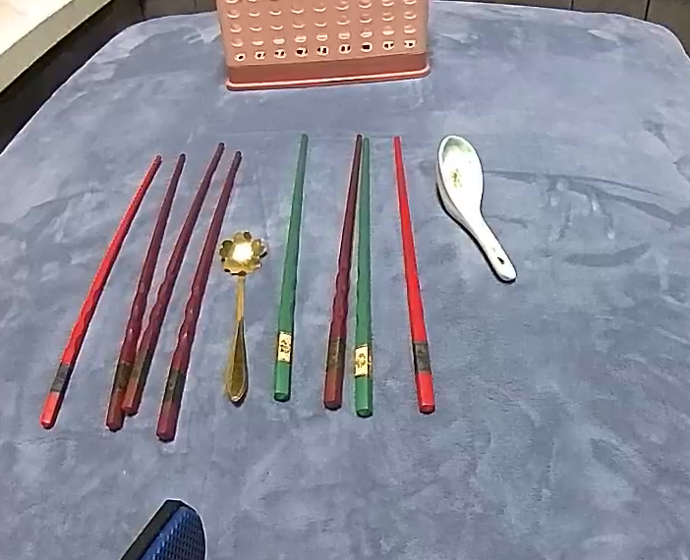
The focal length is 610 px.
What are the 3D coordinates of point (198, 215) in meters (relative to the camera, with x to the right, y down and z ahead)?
(-0.102, -0.045, 0.411)

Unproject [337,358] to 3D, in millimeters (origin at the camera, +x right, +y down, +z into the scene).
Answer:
(-4, 40, 310)

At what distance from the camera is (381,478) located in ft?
0.86

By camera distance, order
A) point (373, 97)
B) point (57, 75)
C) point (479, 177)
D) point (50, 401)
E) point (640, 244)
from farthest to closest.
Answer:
point (57, 75) → point (373, 97) → point (479, 177) → point (640, 244) → point (50, 401)

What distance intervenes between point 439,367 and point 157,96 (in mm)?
408

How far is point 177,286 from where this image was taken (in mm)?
366

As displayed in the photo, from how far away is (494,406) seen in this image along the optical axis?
0.928 feet

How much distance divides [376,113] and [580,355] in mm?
274

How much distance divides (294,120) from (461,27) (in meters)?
0.25

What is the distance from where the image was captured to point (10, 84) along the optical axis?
608 mm

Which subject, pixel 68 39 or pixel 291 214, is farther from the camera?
pixel 68 39

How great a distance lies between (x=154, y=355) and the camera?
0.33 meters

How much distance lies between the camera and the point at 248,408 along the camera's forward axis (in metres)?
0.30

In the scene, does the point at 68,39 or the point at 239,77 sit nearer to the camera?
the point at 239,77

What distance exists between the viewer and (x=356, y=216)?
39.4 centimetres

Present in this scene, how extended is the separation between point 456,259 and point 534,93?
0.23 metres

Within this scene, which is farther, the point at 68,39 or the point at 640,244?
the point at 68,39

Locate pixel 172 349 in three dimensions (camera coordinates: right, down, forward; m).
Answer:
(-0.098, 0.037, 0.332)

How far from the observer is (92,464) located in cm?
28.4

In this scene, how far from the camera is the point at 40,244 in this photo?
0.41 metres

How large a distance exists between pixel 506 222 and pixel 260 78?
0.923 ft

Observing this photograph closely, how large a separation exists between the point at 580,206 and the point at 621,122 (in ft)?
0.45

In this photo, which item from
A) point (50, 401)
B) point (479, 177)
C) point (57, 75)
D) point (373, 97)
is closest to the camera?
point (50, 401)
